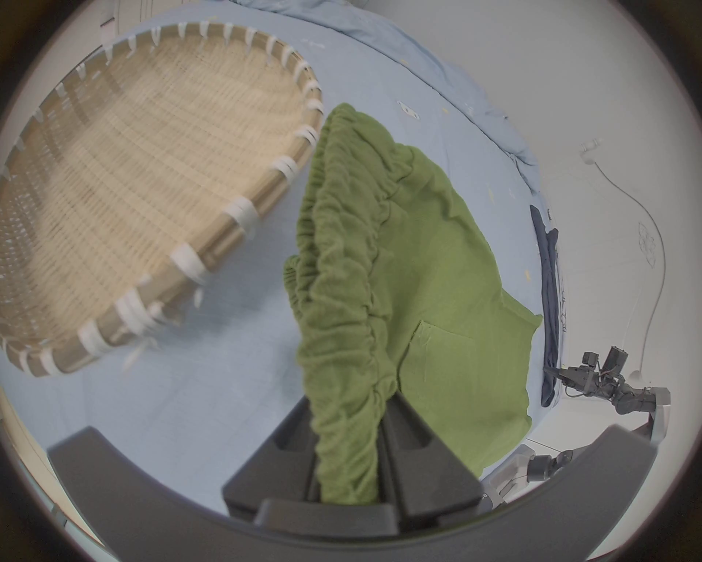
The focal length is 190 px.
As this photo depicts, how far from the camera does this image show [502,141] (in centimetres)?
47.7

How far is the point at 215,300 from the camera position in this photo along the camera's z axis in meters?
0.11

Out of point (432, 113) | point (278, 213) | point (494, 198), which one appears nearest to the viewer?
point (278, 213)

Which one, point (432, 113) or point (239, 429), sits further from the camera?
point (432, 113)

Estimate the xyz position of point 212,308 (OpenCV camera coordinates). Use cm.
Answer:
(-9.1, 1.8, 10.6)

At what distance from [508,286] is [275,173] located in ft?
1.32

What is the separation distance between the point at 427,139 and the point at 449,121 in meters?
0.18

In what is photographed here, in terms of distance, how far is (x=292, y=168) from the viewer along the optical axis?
7.0cm

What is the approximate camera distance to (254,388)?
0.358ft

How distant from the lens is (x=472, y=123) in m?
0.41

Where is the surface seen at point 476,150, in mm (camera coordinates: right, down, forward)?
(310, -322, 354)

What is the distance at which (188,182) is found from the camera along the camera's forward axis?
10.5 centimetres

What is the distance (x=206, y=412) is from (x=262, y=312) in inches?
3.28

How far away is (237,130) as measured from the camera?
11.6 centimetres

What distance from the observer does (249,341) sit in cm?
11.4

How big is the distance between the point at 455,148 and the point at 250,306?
0.42 m

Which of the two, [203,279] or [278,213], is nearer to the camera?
[203,279]

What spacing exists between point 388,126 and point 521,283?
419 mm

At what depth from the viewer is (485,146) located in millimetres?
407

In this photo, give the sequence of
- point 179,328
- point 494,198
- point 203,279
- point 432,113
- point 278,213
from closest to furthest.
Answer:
1. point 203,279
2. point 179,328
3. point 278,213
4. point 432,113
5. point 494,198

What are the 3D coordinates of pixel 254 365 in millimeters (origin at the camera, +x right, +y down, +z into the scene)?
(-65, 57, 112)

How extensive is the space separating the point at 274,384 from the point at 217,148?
0.622 ft

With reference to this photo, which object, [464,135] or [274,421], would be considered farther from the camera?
[464,135]
